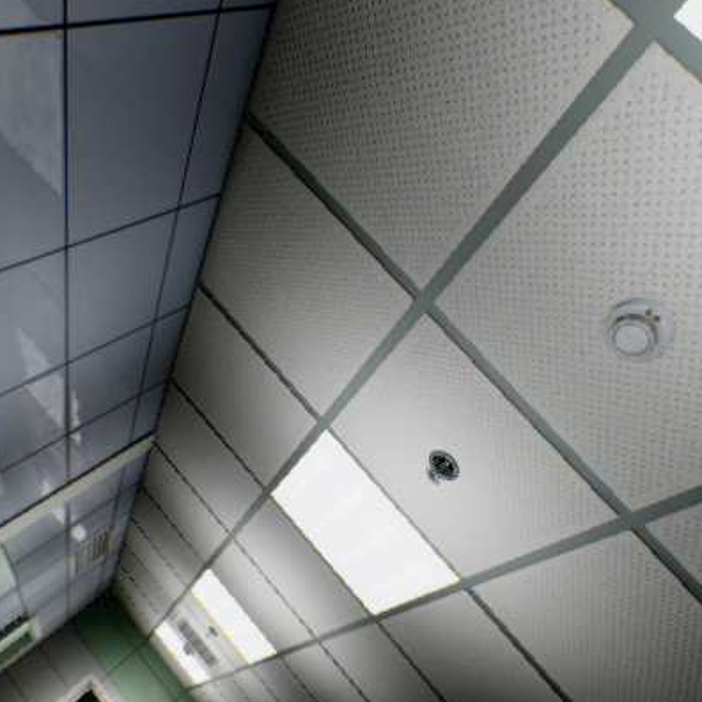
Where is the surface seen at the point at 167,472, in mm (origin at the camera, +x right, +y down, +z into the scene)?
(-1494, 1000, 4550)

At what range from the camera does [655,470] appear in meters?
1.71

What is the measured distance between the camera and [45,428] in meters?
3.02

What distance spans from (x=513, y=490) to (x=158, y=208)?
5.78ft

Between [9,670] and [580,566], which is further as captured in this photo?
[9,670]

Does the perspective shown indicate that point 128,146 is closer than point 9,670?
Yes

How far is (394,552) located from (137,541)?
4.44 m

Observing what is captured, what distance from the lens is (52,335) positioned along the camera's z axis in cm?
242

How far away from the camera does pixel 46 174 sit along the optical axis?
1.76m

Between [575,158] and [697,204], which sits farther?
[575,158]

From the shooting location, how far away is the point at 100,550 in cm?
622

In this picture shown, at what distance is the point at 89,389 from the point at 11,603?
370cm

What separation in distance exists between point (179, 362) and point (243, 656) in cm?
376

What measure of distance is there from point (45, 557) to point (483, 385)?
4.65 m

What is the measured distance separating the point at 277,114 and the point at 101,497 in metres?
3.86

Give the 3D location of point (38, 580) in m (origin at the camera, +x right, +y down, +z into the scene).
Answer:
(-3.04, 2.24, 5.36)

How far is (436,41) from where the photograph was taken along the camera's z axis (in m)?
1.59

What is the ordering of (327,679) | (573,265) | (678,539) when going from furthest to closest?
1. (327,679)
2. (678,539)
3. (573,265)

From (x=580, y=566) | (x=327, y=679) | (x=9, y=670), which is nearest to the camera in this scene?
(x=580, y=566)

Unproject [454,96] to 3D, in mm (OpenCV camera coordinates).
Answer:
(286, -697, 1618)

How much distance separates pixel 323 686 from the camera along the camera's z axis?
14.7 ft

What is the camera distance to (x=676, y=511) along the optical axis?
173 centimetres

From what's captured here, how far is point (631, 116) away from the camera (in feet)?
4.46
